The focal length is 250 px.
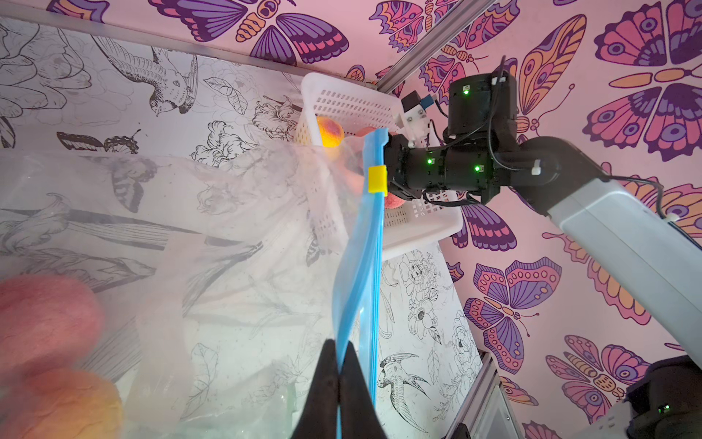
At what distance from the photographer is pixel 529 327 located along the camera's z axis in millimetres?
571

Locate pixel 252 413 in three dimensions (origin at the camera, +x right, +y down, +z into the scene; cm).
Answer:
(-10.0, 21.5, 28.3)

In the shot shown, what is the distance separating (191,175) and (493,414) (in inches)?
30.95

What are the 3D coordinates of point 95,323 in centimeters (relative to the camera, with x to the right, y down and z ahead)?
(-20.6, 8.6, 20.7)

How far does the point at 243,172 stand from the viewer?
0.354m

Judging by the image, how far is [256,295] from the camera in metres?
0.320

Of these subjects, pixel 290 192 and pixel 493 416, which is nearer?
pixel 290 192

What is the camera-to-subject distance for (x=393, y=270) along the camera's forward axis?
50.0 cm

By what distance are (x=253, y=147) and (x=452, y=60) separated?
0.510m

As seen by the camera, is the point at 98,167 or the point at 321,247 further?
the point at 321,247

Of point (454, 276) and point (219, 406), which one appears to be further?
point (454, 276)

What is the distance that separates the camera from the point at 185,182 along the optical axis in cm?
30.4

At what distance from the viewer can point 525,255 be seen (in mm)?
550

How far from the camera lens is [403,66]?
64.0 centimetres

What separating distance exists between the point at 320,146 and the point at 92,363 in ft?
1.025

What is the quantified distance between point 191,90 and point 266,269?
0.252m

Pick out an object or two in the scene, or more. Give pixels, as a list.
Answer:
- limp clear plastic bag (228, 228)

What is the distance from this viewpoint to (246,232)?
334 millimetres
